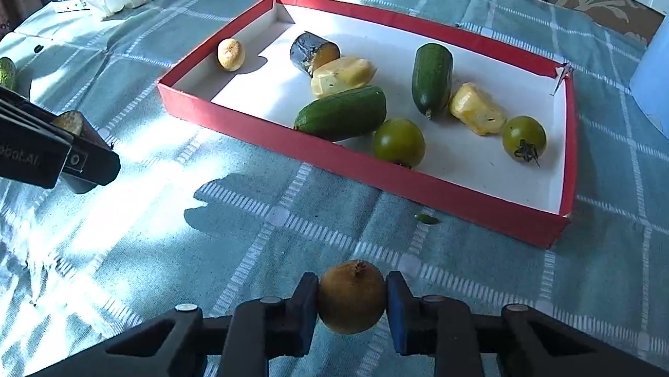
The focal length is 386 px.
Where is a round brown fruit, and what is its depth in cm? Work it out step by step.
Position in the image: (351, 297)
Edges: (351, 259), (351, 334)
Span in pixels = 334 - 259 = 75 px
Physical span: about 2.7 cm
Depth = focal length * physical span / span in pixels = 386 * 2.7 / 75 = 13.9 cm
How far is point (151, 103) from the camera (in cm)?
30.3
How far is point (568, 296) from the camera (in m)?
0.21
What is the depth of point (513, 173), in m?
0.27
